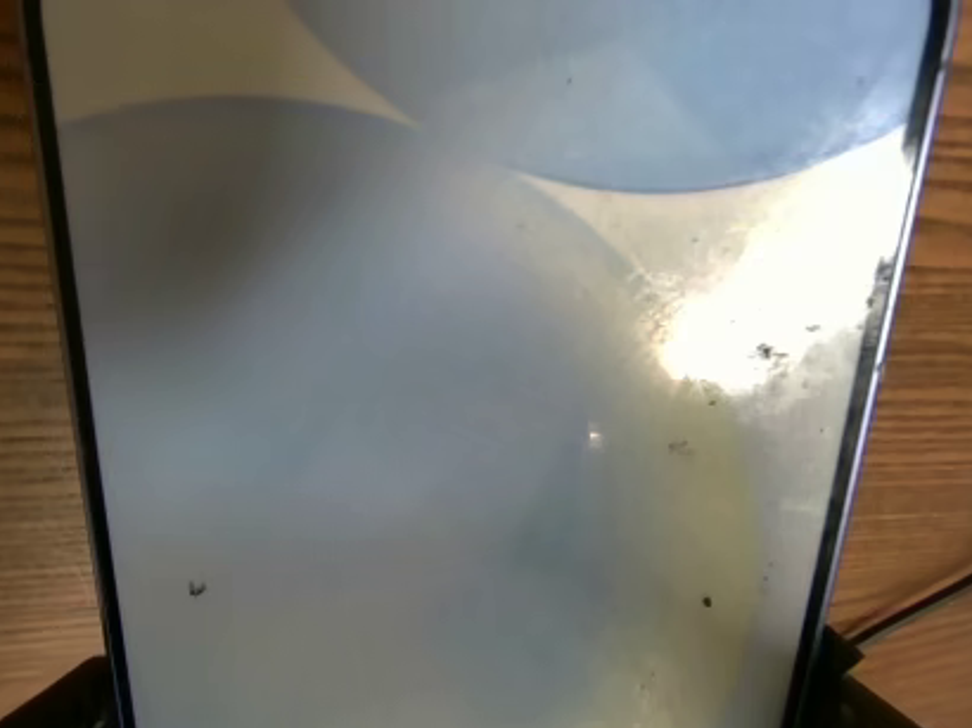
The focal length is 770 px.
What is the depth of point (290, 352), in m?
0.065
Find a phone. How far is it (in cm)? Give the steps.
Location: (482, 240)
Edges: (77, 426), (864, 426)
Apparent span = 864 − 77 = 787 px
Physical span ≈ 7.1 cm
Depth = focal length × physical span / apparent span = 770 × 7.1 / 787 = 6.9 cm
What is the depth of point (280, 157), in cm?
6.1
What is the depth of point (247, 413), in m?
0.067
